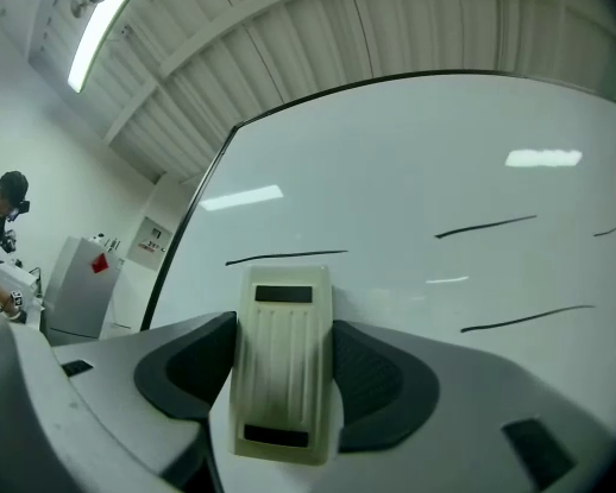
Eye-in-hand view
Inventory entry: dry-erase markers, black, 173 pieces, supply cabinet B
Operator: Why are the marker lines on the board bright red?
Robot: They aren't red; they're black.
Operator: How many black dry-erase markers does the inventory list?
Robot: 173 pieces
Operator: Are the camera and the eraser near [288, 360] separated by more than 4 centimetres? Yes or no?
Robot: Yes
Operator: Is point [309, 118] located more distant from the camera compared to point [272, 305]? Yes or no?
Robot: Yes
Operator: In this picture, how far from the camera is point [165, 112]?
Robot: 117.2 centimetres
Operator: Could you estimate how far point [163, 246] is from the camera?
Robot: 188.3 centimetres
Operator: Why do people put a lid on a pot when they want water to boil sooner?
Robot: The lid traps heat and steam, so the water warms up faster.
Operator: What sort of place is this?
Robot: An indoor workspace with a ribbed ceiling
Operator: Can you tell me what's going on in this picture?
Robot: A gripper holds a pale, ridged block with dark strips in front of a whiteboard with a few black marker strokes, while a person in a dark cap stands off to the left.
